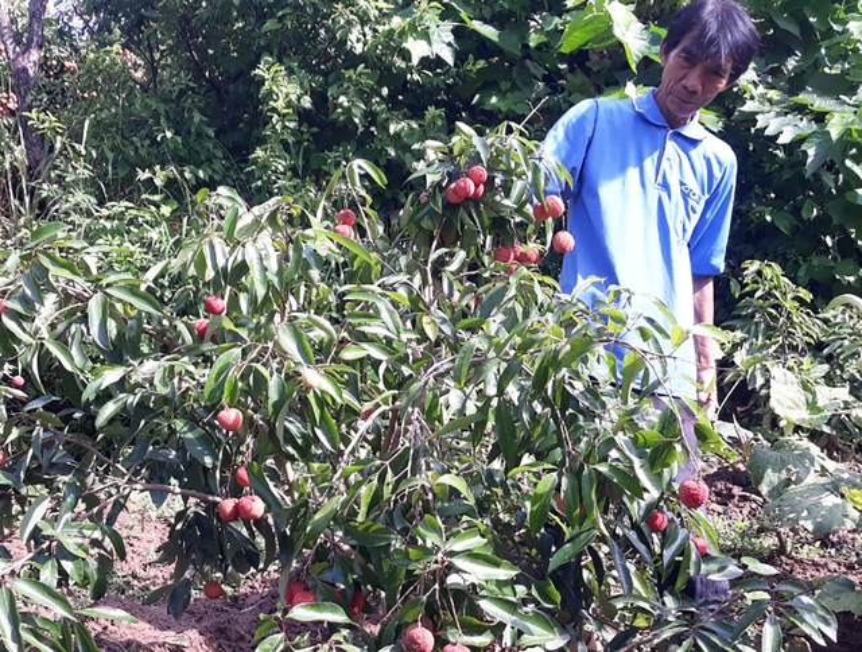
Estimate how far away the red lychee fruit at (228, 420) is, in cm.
167.9
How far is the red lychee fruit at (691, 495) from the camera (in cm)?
173.0
